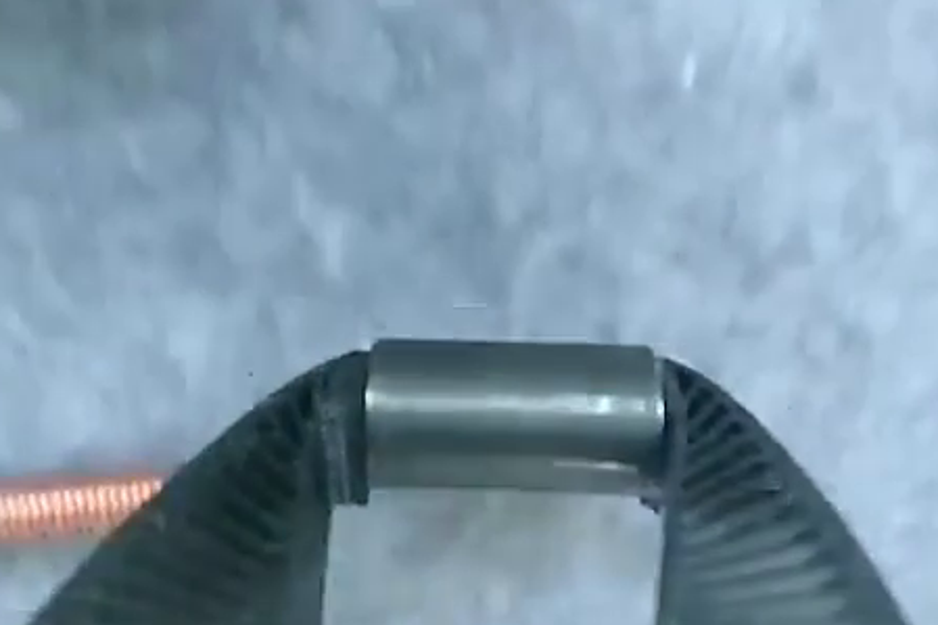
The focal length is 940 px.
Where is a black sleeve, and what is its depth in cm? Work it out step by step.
Location: (514, 419)
Edge pixels: (366, 413), (662, 419)
Span in pixels = √((662 − 366)² + (419 − 413)²) = 296 px
True span ≈ 3.5 cm
Depth = focal length × true span / span in pixels = 940 × 3.5 / 296 = 11.1 cm
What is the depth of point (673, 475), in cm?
10.1
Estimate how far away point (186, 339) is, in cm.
14.4
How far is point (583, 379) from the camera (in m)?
0.11
